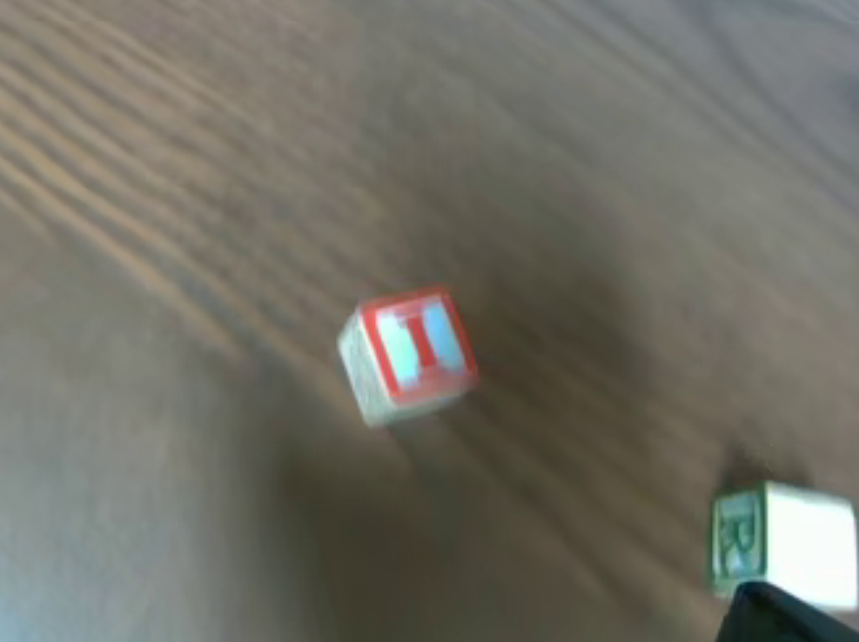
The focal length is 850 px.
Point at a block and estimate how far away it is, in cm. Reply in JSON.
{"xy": [403, 348], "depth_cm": 25.0}
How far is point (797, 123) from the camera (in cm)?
35.4
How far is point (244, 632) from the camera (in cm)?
24.5
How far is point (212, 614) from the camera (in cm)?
24.5
